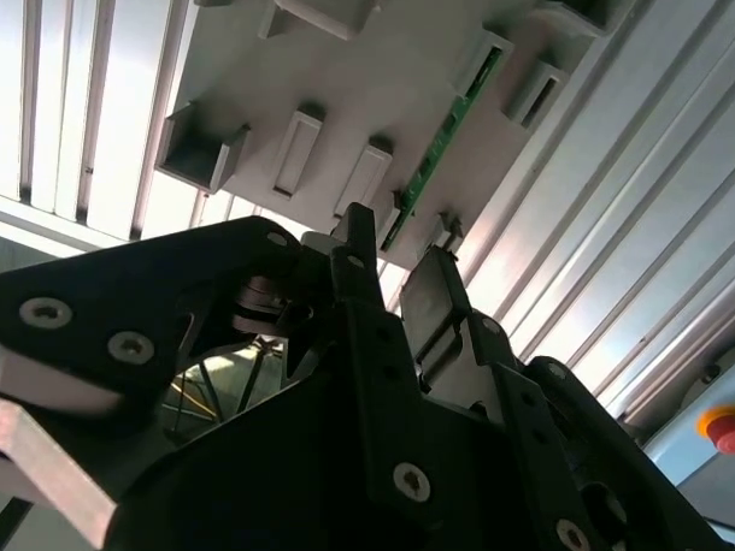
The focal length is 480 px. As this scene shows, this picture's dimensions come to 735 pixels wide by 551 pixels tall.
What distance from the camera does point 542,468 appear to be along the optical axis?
0.079 meters

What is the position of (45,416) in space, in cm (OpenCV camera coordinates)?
(-4.5, 2.0, 6.5)

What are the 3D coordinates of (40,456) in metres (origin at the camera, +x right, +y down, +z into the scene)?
(-0.045, 0.025, 0.065)

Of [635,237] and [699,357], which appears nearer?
[635,237]

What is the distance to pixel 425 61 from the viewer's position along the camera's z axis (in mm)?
274

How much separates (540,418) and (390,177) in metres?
0.237

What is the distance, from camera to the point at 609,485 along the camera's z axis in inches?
3.84

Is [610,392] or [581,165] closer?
[581,165]

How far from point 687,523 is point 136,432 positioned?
0.098 m

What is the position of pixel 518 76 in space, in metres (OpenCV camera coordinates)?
(0.088, -0.116, 0.276)

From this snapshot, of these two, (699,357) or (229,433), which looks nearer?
(229,433)

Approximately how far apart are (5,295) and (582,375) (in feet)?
1.367

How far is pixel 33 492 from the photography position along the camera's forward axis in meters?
0.074

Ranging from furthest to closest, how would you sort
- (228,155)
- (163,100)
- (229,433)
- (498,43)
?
1. (163,100)
2. (228,155)
3. (498,43)
4. (229,433)

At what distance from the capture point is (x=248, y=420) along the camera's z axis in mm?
72

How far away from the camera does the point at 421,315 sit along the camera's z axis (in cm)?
14.4

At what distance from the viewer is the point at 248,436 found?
0.070 meters

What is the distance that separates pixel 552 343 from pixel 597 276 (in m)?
0.068

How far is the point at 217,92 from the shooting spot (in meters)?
0.287

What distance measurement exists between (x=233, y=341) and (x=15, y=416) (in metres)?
0.044

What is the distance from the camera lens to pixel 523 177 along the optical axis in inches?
12.39

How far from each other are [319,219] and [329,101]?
7.8 cm

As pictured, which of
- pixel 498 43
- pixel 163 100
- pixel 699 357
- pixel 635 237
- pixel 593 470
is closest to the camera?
pixel 593 470
